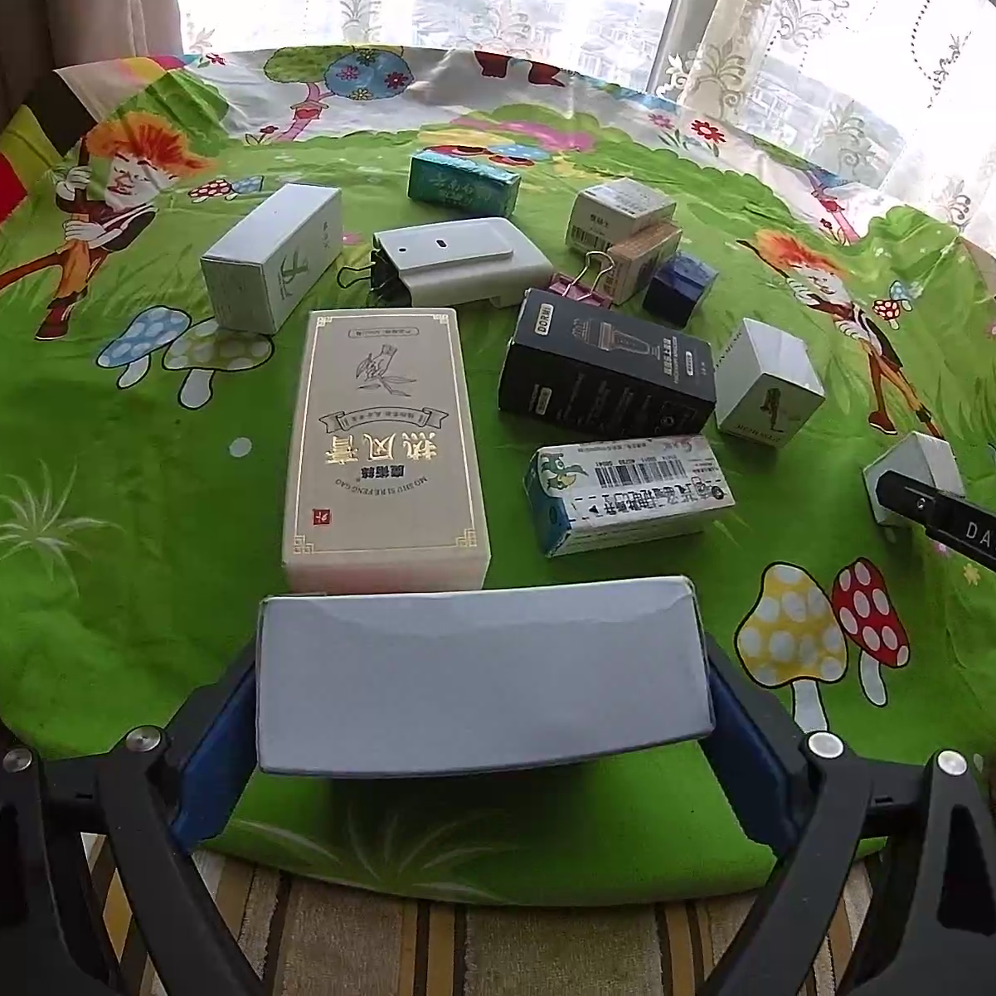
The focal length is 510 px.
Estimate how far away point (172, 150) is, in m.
0.319
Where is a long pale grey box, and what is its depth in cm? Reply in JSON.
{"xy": [482, 677], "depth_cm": 8.5}
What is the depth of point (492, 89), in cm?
43.9
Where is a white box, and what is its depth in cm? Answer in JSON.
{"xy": [273, 269], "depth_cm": 19.9}
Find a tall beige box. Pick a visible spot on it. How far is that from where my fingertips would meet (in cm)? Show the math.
Where the fingertips would meet: pixel (482, 624), depth ≈ 13.1 cm
Tall beige box: pixel (385, 439), depth ≈ 13.7 cm
Forward = object depth - fingertip depth = 13.7 - 13.1 = 0.6 cm
Right of the fingertips ≈ -2.6 cm
Down from the fingertips ≈ -4.9 cm
Straight-line distance = √(forward² + right² + down²) = √(0.6² + (-2.6)² + (-4.9)²) = 5.6 cm
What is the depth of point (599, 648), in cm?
8.9
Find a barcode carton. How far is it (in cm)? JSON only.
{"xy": [629, 493], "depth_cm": 17.0}
